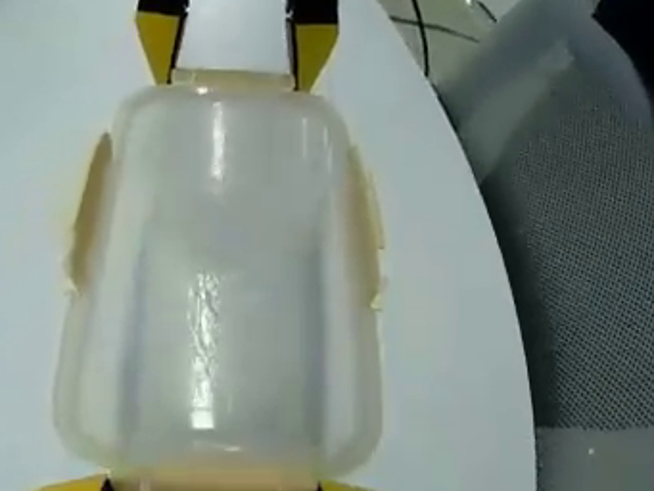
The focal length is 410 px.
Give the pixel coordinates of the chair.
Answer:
[614,263]

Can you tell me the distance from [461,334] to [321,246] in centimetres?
12.4

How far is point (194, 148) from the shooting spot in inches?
7.45

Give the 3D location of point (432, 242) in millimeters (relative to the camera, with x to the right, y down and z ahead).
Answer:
(76, -3, 286)

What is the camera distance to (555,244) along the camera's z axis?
0.307 m

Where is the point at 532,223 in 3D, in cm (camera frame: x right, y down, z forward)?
(18.5, -2.4, 32.8)

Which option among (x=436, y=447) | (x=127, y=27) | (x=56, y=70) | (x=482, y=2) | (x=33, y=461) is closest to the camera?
(x=33, y=461)

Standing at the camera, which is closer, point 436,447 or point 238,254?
point 238,254

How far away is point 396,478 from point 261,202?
17.0 centimetres

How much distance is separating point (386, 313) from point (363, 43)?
0.290 meters

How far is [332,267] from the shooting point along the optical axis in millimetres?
201

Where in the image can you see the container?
(217, 300)

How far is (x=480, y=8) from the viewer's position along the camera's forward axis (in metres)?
2.554

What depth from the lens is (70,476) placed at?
15.9cm

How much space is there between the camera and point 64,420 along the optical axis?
0.559 ft

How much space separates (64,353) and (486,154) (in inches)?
14.78

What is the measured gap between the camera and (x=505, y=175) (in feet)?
1.141

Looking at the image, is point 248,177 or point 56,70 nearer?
point 248,177

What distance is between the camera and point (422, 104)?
363 mm
